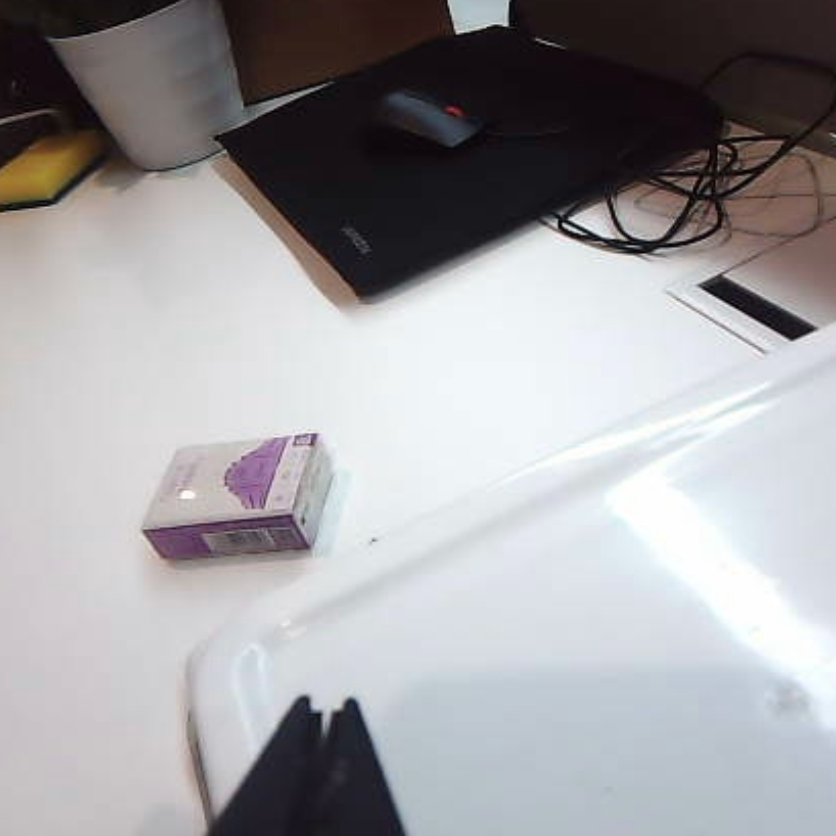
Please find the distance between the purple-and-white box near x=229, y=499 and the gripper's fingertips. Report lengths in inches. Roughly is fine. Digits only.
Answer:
13
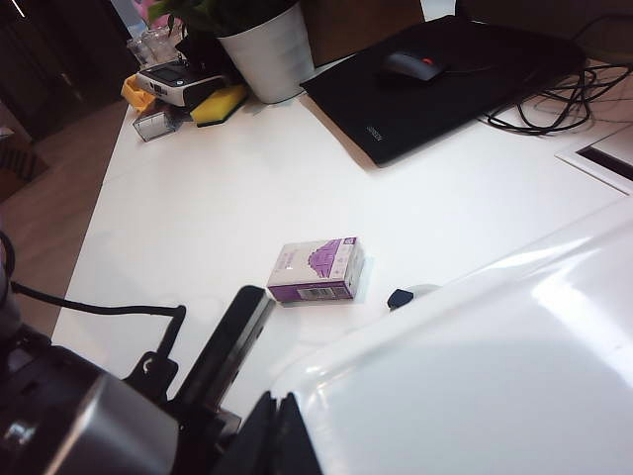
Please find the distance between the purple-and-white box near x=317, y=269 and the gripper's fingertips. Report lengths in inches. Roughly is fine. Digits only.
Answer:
11
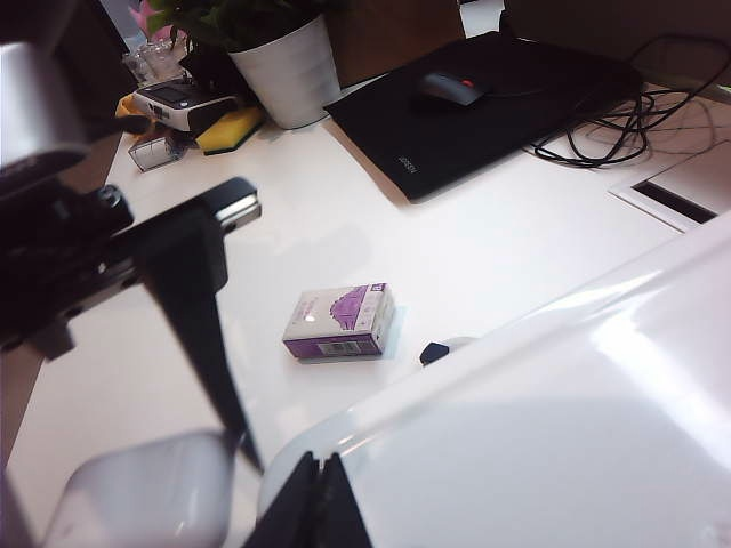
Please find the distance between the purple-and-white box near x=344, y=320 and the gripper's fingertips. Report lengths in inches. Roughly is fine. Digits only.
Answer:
11
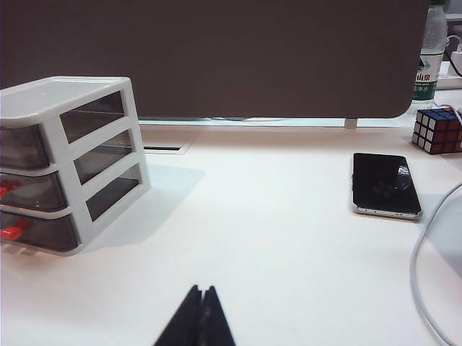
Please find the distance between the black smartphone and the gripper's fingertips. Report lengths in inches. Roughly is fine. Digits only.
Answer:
15
